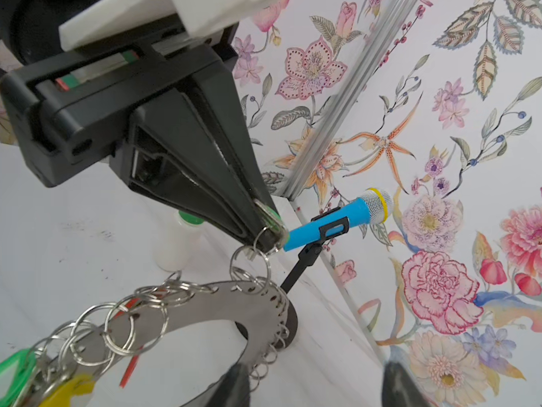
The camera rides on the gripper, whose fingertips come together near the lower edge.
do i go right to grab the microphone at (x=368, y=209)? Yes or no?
yes
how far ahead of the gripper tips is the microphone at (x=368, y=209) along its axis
14.4 inches
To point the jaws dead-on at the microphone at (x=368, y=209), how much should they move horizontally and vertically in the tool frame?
right by 3.3 inches, down by 6.4 inches
